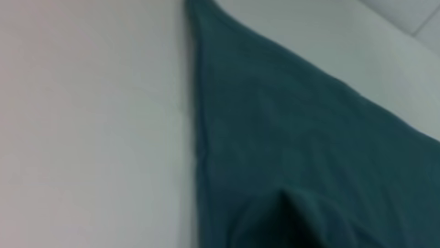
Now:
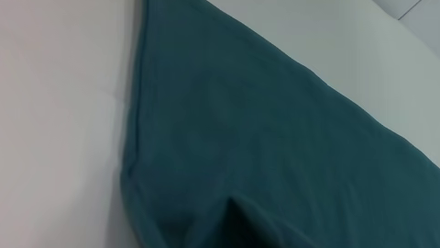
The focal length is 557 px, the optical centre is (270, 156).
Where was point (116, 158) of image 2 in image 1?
[193, 157]
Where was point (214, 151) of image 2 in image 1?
[272, 151]
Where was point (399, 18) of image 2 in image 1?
[412, 34]
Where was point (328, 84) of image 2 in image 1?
[361, 94]
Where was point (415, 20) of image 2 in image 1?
[430, 35]
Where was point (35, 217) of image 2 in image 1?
[137, 205]
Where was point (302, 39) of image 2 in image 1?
[331, 55]
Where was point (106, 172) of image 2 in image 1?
[187, 169]
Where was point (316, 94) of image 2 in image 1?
[351, 102]
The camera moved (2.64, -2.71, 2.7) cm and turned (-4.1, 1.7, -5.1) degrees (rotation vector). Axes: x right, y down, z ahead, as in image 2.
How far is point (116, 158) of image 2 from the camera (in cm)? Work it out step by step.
Match in image 1: (193, 157)
Lens distortion: small
Corrected for the turn = (193, 157) rotated by (4.1, -1.7, 5.1) degrees = (178, 109)
Shift in x = 178 − 116 = 62 px
Pixels from centre = 178 − 270 = -92 px
Depth = (focal length × move right − pixels from centre × move ahead) ÷ shift = (557 × 2.64 − (-92) × 2.7) ÷ 62 = (1470.48 − (-248.4)) ÷ 62 = 1718.88 ÷ 62 = 27.7 cm
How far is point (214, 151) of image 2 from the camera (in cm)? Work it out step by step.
Match in image 1: (272, 151)
Lens distortion: small
Corrected for the turn = (272, 151) rotated by (4.1, -1.7, 5.1) degrees = (258, 111)
Shift in x = 258 − 214 = 44 px
Pixels from centre = 258 − 270 = -12 px
Depth = (focal length × move right − pixels from centre × move ahead) ÷ shift = (557 × 2.64 − (-12) × 2.7) ÷ 44 = (1470.48 − (-32.4)) ÷ 44 = 1502.88 ÷ 44 = 34.2 cm
